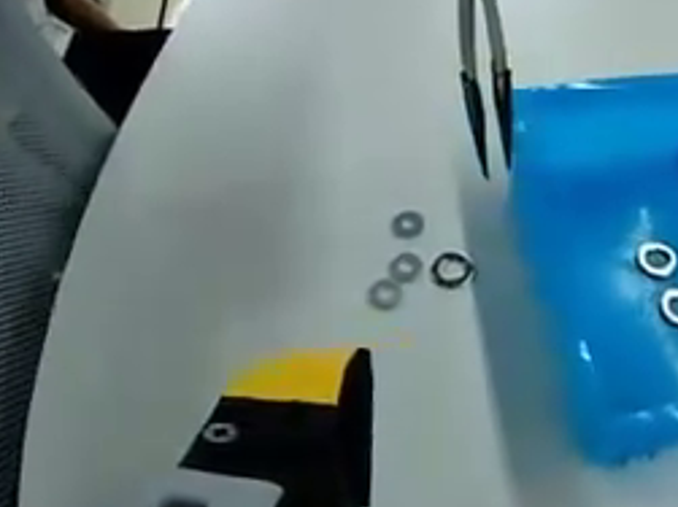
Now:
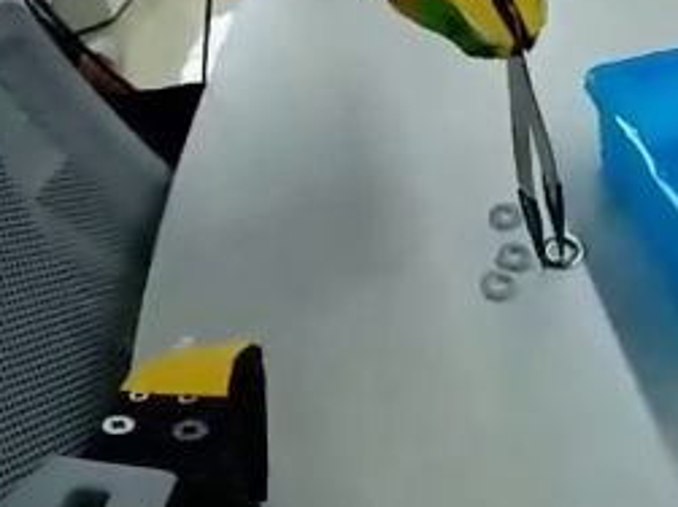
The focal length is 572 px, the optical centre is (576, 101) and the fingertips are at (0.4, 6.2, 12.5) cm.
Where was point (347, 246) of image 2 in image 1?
[254, 234]
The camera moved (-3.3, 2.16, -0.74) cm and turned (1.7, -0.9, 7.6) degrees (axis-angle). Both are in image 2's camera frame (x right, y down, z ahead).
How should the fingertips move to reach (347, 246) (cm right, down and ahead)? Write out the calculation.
Same point in image 1: (254, 234)
Lens distortion: too large to triangulate
Depth by eye ≈ 25.1 cm
Right of the camera ≈ -10.9 cm
Down from the camera ≈ 6.9 cm
Offset = (right, down, depth) - fingertips = (-10.9, 6.9, 25.1) - (0.4, 6.2, 12.5) = (-11.3, 0.7, 12.6) cm
Would the fingertips close on that exact spot? no
